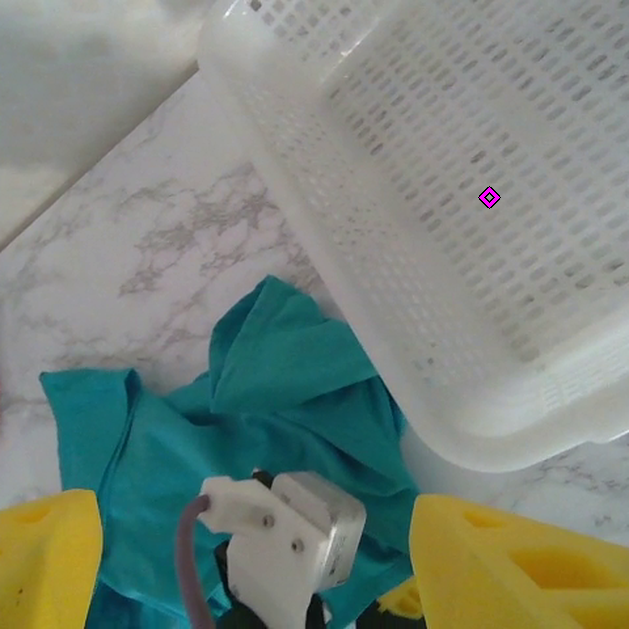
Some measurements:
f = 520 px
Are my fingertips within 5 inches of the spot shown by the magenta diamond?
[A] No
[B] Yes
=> A
